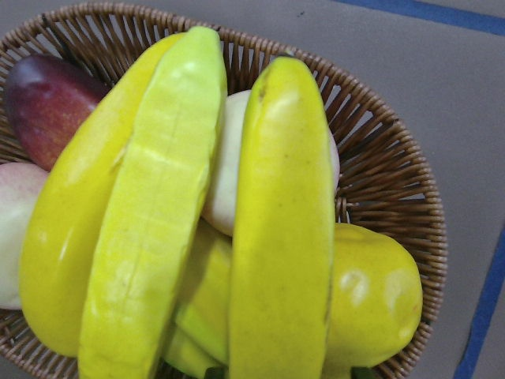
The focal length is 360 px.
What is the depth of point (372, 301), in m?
0.154
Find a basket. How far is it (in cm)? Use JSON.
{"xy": [388, 193], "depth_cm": 20.5}
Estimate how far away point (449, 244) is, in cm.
22.4
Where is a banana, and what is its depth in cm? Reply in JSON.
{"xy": [285, 219], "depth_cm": 12.6}
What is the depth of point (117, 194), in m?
0.135
